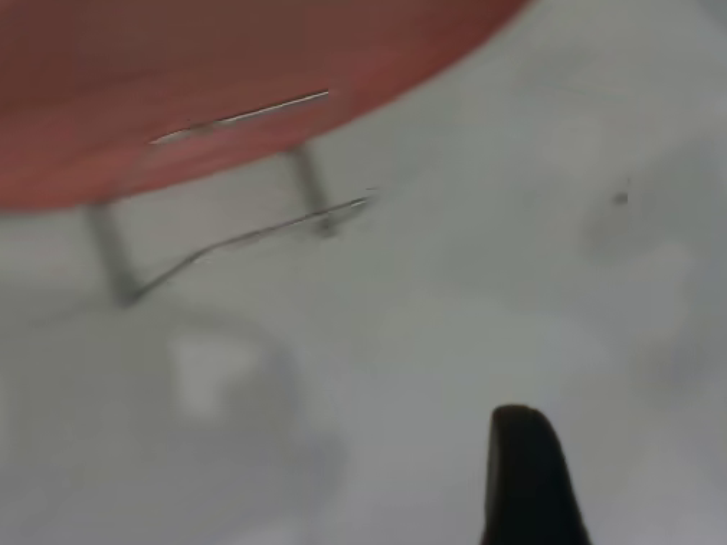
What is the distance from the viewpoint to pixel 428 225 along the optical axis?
0.387 meters

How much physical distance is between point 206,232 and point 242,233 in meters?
0.015

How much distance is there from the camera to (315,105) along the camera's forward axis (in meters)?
0.353

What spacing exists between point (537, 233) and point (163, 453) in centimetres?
18.9

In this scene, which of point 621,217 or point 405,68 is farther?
point 621,217

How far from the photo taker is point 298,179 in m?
0.372

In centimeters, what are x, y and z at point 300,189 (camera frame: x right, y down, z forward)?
(-2.7, -3.5, 37.2)

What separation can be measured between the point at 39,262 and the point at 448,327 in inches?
6.70

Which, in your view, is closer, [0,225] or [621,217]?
[0,225]

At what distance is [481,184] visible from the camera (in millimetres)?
396

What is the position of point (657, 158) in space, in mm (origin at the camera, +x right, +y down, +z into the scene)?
(140, -54, 423)

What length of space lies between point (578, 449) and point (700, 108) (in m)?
0.176

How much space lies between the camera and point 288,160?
0.372 m

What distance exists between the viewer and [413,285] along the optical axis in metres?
0.383

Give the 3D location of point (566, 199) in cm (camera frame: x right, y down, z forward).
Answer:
(9.4, -3.4, 40.7)

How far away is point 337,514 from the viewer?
36.5 centimetres

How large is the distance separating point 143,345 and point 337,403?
0.272ft

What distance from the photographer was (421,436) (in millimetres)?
379

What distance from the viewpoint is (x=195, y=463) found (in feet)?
1.148

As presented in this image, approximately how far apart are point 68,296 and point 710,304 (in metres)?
0.291
